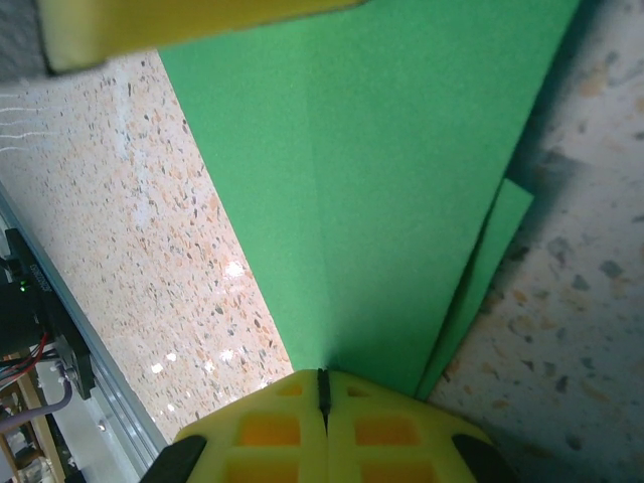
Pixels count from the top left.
**Question:** Give the 3D distance separating the surface at (439, 403) and the surface at (333, 180). Round it. Spell it out.
**Answer:** Two inches.

**Question:** Which one's nearer, the surface at (277, 357) or the surface at (439, 403)?
**Answer:** The surface at (439, 403).

**Question:** I'd like the distance from the camera to the surface at (423, 76). Round it. Spell it out.
**Answer:** Two inches.

**Question:** How far do you reckon the paper @ (403, 151) is from the surface at (205, 204)? Round it. Spell it out.
**Answer:** Three inches.

**Question:** Find the distance between the surface at (333, 180) and the camera. Round it. Spell it out.
**Answer:** Three inches.

**Question:** Tell me if the paper @ (403, 151) is beyond 1 inch from the camera.
**Answer:** Yes.

**Question:** Which lies at a shorter distance from the camera: the surface at (232, 89) or the surface at (252, 305)?
**Answer:** The surface at (232, 89).

**Question:** Work out how far the surface at (205, 204) is from the camera's viewpoint. Round it. Spell it out.
**Answer:** Four inches.

